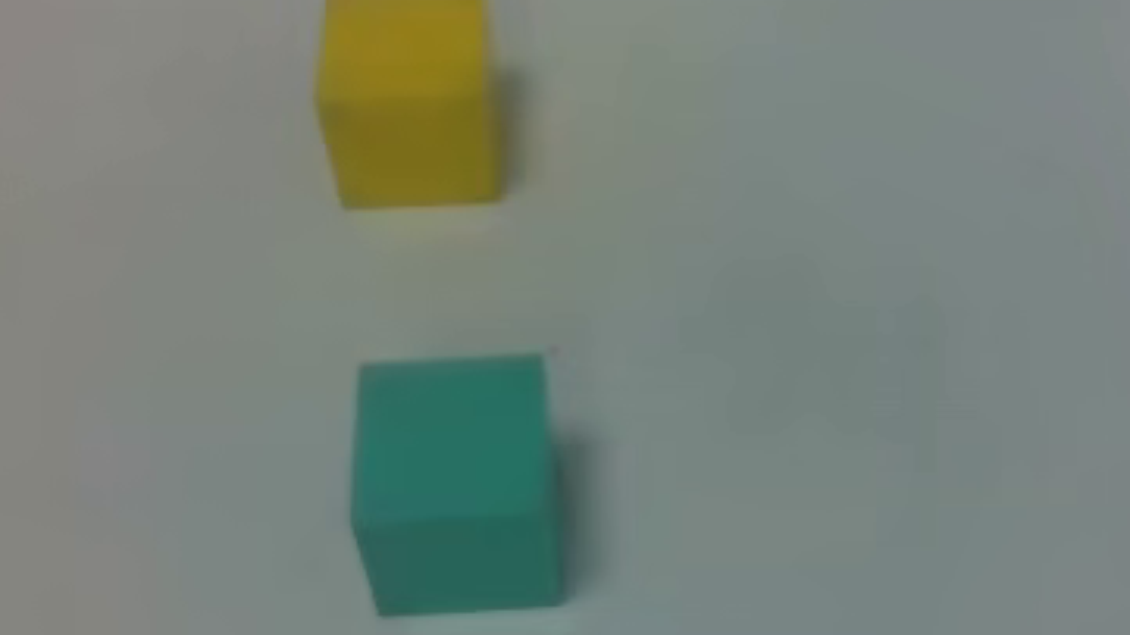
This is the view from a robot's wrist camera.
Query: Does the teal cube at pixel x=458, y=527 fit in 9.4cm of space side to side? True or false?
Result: True
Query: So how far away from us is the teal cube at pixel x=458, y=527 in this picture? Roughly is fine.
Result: 37cm
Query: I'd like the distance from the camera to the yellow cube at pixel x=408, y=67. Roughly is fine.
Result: 45cm
